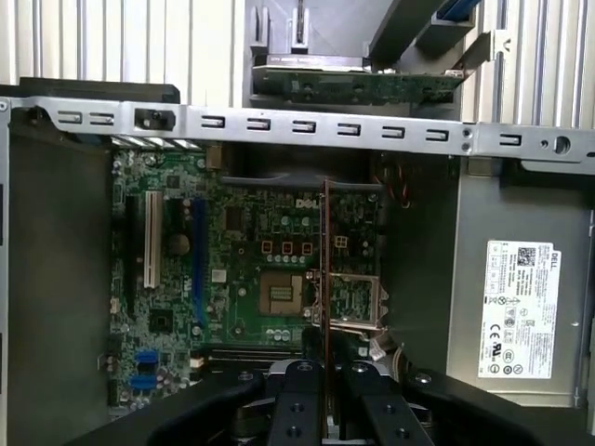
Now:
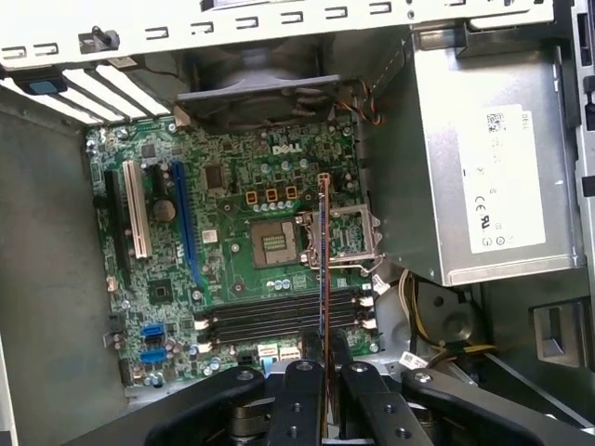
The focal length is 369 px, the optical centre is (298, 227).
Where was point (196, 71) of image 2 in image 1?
[243, 148]
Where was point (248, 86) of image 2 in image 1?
[293, 182]
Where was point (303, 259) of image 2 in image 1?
[306, 314]
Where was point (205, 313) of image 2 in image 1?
[202, 351]
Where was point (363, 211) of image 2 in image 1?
[373, 281]
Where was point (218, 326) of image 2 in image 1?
[211, 365]
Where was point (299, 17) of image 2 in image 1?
[356, 130]
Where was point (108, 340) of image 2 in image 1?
[101, 361]
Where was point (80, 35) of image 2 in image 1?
[137, 110]
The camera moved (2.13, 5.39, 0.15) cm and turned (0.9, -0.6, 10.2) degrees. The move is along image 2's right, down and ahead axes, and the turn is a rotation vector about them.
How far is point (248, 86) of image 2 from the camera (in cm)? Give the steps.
Same point in image 1: (293, 182)
Lens distortion: small
Corrected for the turn = (293, 182) rotated by (-0.9, 0.6, -10.2) degrees = (289, 189)
Disparity in y = 189 - 86 = 103 px
Pixels from centre = 189 - 227 = -38 px
Depth = (focal length * move down - pixels from centre * move ahead) / disparity = (369 * 5.39 - (-38) * 0.15) / 103 = (1988.91 - (-5.7)) / 103 = 1994.61 / 103 = 19.4 cm
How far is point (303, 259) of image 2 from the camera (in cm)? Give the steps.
Same point in image 1: (306, 314)
Lens distortion: small
Corrected for the turn = (306, 314) rotated by (-0.9, 0.6, -10.2) degrees = (326, 317)
Disparity in y = 317 - 259 = 58 px
Pixels from centre = 317 - 227 = 90 px
Depth = (focal length * move down - pixels from centre * move ahead) / disparity = (369 * 5.39 - 90 * 0.15) / 58 = (1988.91 - 13.5) / 58 = 1975.41 / 58 = 34.1 cm
